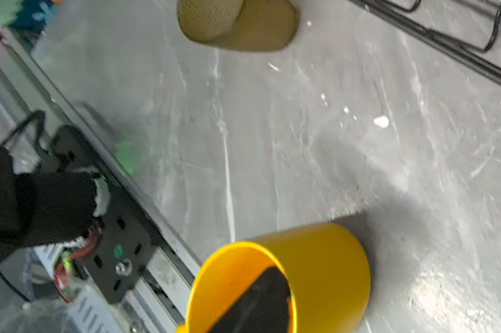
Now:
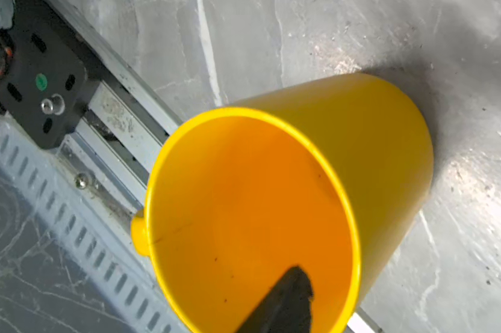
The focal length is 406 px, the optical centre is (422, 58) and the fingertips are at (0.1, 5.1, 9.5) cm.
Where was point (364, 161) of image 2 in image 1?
[323, 282]
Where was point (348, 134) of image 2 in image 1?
[314, 262]
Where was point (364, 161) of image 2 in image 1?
[323, 282]
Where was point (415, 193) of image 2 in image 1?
[357, 308]
